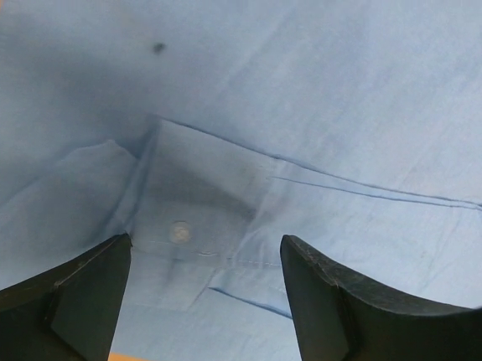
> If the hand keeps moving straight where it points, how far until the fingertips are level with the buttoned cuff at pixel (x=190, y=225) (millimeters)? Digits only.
6
